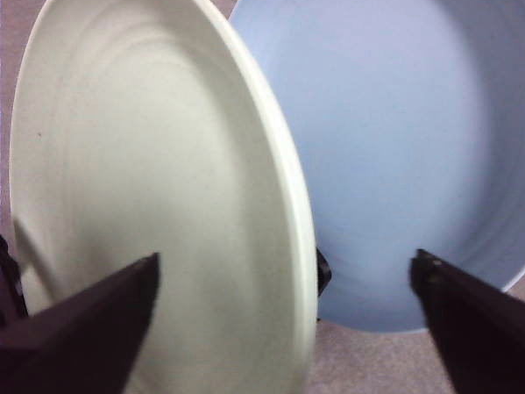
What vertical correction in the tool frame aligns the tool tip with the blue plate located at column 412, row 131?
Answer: 2.9 centimetres up
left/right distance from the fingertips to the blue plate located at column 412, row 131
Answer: 5.9 centimetres to the right
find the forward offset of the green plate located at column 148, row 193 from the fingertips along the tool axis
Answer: roughly 4.4 centimetres
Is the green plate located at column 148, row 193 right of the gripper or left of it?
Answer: left
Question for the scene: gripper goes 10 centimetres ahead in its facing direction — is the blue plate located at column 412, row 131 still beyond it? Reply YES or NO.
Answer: NO
